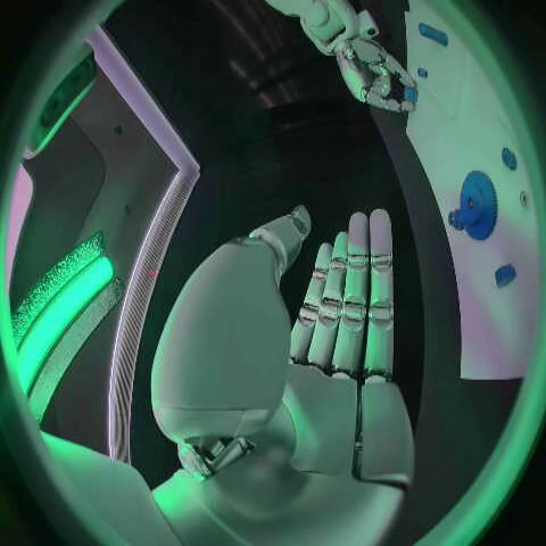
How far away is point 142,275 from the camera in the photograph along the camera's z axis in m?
1.11

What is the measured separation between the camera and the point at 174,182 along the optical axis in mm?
1337

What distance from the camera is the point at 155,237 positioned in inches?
47.56
